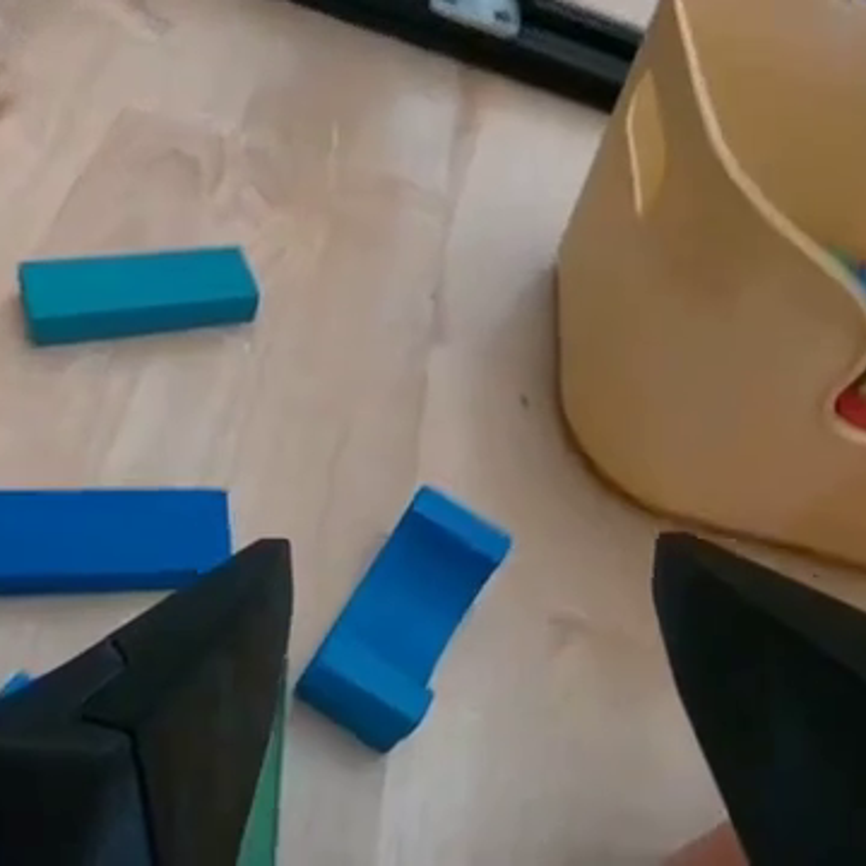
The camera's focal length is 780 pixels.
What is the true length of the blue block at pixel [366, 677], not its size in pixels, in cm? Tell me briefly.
Around 6.3 cm long.
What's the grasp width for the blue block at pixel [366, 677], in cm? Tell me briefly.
Approximately 2.9 cm.
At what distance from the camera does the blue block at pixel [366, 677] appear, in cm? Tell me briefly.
The camera is 18.1 cm from the blue block at pixel [366, 677].
